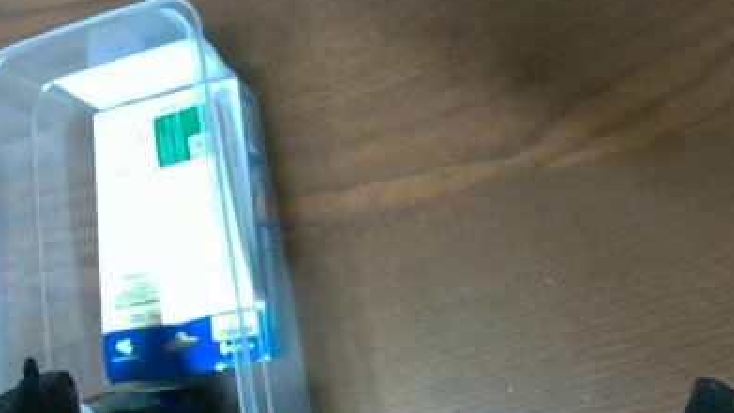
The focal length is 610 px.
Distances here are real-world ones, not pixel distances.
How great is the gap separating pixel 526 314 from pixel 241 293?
0.156 m

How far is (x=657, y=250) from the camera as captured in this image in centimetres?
32.7

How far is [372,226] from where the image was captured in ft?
1.203

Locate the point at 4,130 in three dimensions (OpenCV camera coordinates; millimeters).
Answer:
(-197, -41, 333)

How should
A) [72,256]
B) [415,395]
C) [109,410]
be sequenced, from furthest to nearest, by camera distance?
[72,256] → [415,395] → [109,410]

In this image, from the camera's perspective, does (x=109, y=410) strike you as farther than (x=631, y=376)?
No

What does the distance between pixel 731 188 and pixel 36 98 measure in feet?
1.291

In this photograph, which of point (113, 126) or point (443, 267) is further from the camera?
point (113, 126)

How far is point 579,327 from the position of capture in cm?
32.9

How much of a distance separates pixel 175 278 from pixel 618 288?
0.808 ft

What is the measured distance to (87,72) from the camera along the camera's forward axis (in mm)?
356

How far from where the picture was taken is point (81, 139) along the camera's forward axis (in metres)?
0.395

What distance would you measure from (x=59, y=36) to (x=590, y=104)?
11.72 inches

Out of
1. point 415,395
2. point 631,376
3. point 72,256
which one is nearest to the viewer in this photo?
point 631,376

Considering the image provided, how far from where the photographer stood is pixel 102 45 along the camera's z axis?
1.113 ft

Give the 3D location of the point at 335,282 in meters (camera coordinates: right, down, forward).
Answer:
(-0.019, 0.045, 0.366)

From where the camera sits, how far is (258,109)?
398 millimetres

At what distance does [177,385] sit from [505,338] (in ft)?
0.626

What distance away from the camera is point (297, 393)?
1.126 ft

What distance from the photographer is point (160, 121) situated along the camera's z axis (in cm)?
36.0

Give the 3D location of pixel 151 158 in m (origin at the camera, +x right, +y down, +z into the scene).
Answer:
(-0.127, -0.028, 0.360)

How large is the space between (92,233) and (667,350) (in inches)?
13.70

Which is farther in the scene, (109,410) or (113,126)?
(113,126)
